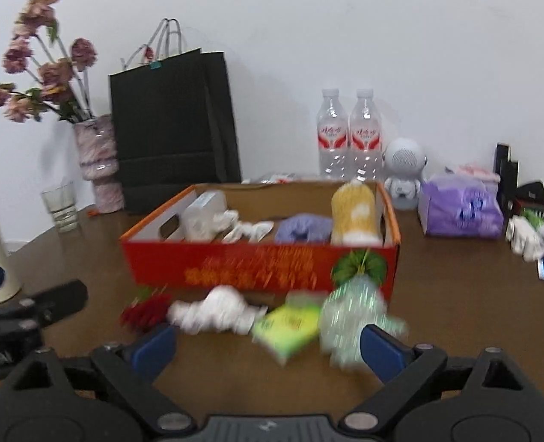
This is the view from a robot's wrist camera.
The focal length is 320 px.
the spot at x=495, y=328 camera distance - 10.2 inches
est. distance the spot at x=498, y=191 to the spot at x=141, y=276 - 25.4 inches
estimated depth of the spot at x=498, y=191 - 20.2 inches
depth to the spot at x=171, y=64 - 21.6 inches
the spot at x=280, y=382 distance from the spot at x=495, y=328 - 9.1 inches
